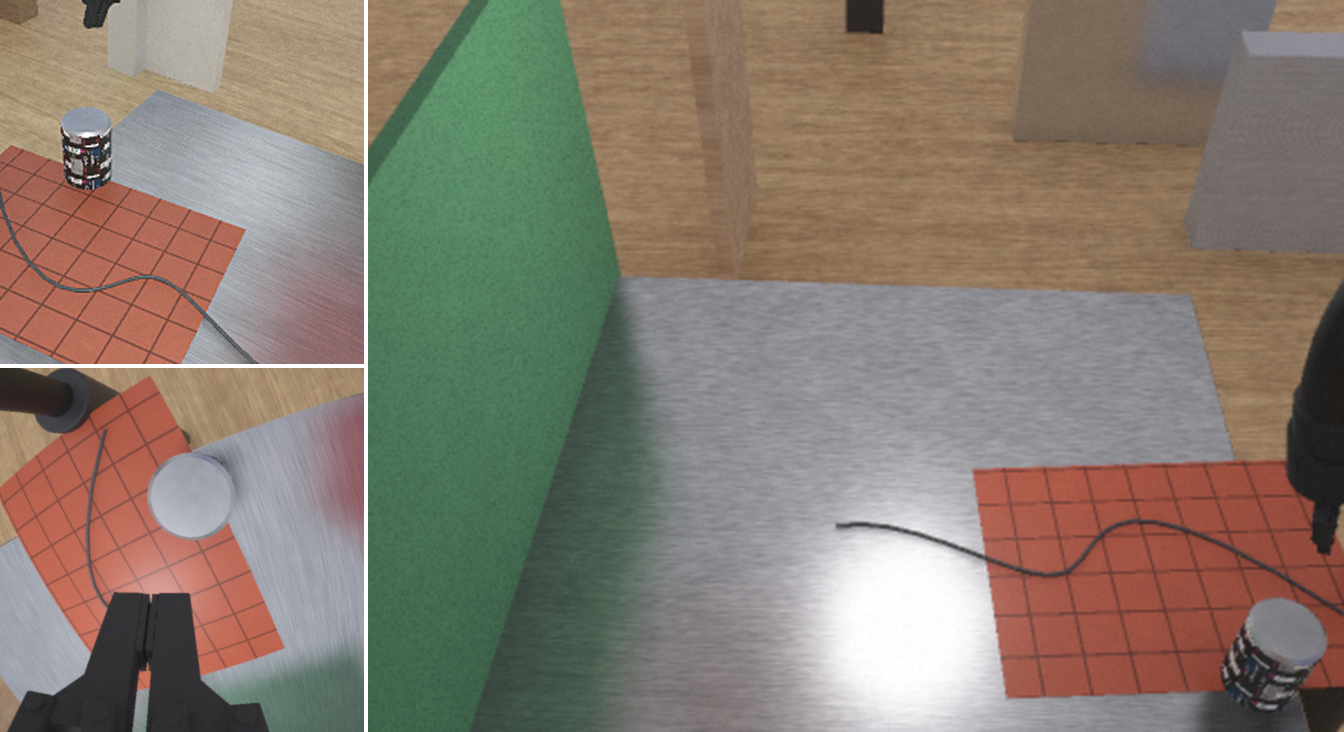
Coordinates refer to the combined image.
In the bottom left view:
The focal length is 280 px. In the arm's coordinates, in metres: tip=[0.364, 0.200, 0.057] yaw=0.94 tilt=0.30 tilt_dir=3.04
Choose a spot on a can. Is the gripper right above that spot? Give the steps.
Can: at (192, 495)
Spot straight below the gripper: (200, 513)
Error right in the image ≈ -0.007 m
Error up in the image ≈ 0.015 m
Image right, in the arm's axes = (cos(yaw), sin(yaw)) = (cos(0.94), sin(0.94)) = (0.590, 0.808)
Image up, in the arm's axes = (-sin(yaw), cos(yaw)) = (-0.808, 0.590)
Move = error right · image right + error up · image up = -0.007 · (0.590, 0.808) + 0.015 · (-0.808, 0.590) = (-0.016, 0.003) m
Target = tip + move = (0.364, 0.200) + (-0.016, 0.003) = (0.348, 0.203) m
Length of the move = √((-0.016)² + 0.003²) = 0.016 m
Lined up (within 0.02 m)? 0.016 < 0.02, so yes
